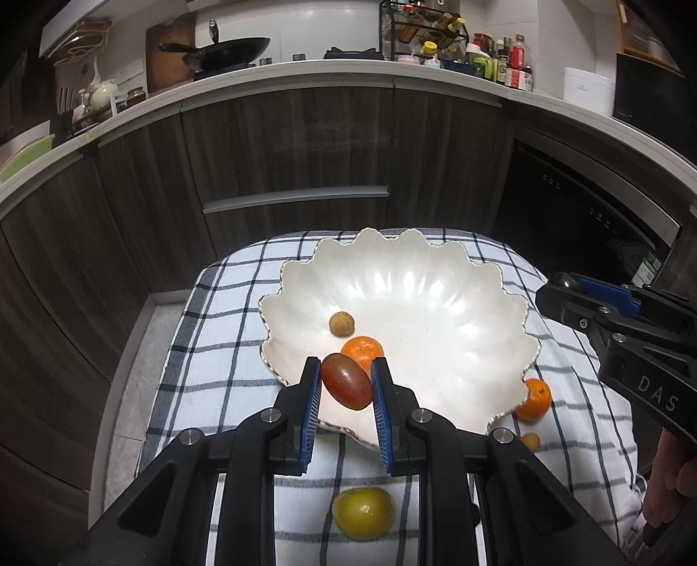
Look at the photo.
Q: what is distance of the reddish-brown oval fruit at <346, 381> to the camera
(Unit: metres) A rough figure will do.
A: 0.11 metres
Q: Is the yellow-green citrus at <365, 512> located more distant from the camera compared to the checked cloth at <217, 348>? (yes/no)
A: no
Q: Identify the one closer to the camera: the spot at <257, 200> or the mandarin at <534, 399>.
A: the mandarin at <534, 399>
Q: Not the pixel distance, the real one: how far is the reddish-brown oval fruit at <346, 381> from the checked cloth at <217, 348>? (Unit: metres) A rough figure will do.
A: 0.24 metres
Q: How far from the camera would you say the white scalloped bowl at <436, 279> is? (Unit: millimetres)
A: 346 millimetres
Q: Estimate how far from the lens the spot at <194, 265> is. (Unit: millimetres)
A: 873 millimetres
